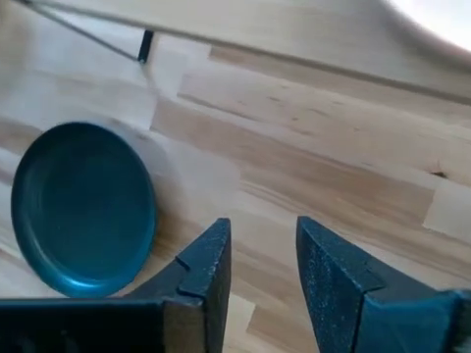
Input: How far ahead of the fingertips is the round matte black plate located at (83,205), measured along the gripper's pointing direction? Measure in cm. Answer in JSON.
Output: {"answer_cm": 24.6}
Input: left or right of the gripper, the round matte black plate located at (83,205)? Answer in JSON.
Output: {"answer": "left"}
